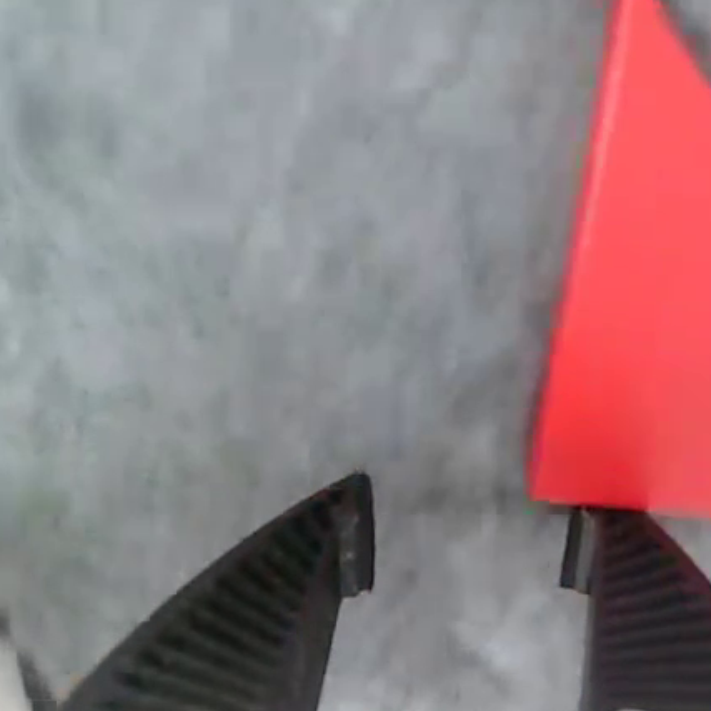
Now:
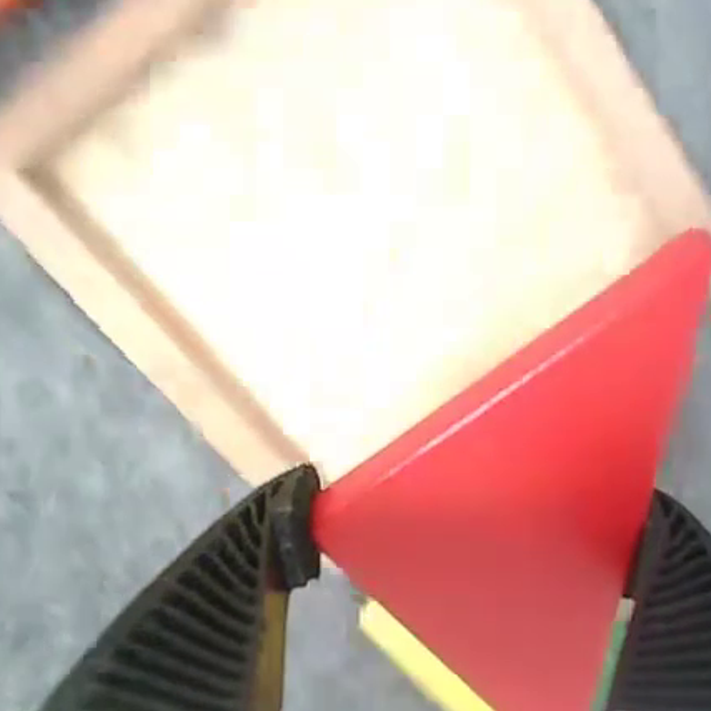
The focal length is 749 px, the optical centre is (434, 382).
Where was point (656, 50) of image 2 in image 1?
out of view
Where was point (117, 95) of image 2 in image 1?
out of view
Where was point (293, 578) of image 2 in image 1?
on the gripper
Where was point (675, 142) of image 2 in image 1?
out of view
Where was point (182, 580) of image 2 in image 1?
on the gripper
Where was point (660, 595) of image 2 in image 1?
on the gripper
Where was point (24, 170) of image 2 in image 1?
out of view
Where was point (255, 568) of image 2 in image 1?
on the gripper
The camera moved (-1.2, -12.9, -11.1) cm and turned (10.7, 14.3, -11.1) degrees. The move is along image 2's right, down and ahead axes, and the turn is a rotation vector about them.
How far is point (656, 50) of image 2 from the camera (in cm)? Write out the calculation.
In image 1: out of view, so can't triangulate
Estimated depth ≈ 17.1 cm
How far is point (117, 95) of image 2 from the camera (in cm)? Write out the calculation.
In image 1: out of view, so can't triangulate
Estimated depth ≈ 15.8 cm
